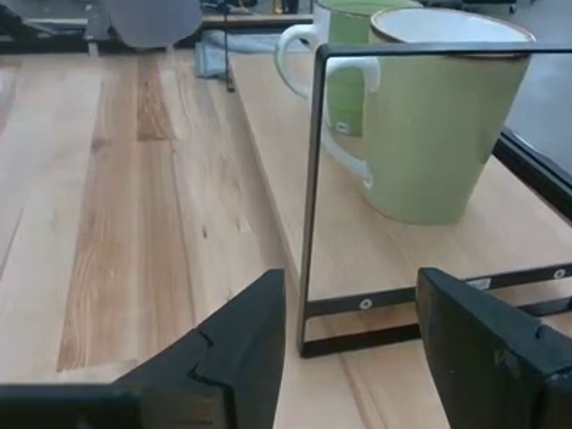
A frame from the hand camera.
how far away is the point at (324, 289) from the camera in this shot Roughly 258 millimeters
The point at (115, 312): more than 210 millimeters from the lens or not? Yep
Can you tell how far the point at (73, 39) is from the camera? Roughly 673 millimeters
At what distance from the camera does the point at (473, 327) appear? Roughly 74 millimeters
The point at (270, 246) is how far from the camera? Roughly 355 millimeters
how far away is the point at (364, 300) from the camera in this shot Roughly 258 millimeters
